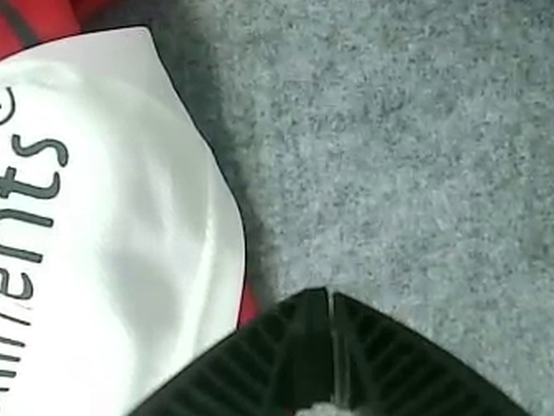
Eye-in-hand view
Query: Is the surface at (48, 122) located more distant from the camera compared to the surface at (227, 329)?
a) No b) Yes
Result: a
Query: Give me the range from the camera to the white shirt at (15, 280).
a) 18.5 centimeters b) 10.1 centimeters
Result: a
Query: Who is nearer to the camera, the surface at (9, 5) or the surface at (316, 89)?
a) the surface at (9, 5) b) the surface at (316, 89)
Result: a
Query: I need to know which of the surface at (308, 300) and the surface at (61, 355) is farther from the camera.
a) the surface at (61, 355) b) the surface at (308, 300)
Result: a
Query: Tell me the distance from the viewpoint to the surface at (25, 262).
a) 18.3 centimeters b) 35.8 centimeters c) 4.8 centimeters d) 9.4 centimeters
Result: a
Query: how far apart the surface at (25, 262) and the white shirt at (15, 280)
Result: 0.5 centimeters.
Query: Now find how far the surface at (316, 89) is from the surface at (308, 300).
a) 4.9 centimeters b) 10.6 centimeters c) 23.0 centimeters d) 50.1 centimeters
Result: b
